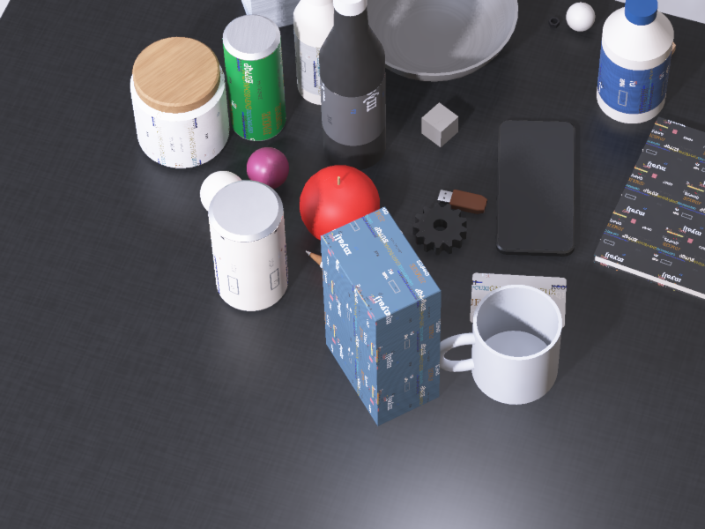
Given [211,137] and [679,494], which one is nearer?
[679,494]

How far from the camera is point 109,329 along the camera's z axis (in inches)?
93.75

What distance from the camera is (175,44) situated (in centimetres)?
243.2

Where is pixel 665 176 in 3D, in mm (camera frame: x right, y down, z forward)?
(293, -82, 2447)

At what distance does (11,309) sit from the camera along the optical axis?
2395mm

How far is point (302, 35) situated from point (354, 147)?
0.115m

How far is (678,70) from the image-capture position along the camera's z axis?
2.530 meters

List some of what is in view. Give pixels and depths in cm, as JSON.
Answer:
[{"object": "ball", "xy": [580, 17], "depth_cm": 253.7}, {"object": "USB stick", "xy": [463, 201], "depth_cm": 244.1}]

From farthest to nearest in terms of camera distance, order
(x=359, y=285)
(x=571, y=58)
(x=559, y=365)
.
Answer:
(x=571, y=58), (x=559, y=365), (x=359, y=285)

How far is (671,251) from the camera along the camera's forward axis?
94.54 inches

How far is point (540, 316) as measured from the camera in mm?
2331

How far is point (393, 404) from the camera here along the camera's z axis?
2302mm

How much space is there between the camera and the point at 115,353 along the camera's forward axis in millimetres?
2367

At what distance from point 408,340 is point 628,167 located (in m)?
0.358

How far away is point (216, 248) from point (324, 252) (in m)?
0.134

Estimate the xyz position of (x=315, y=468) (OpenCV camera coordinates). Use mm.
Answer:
(-33, 179, 2298)

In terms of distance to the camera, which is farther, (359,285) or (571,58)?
(571,58)

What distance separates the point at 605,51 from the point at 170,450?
55.2cm
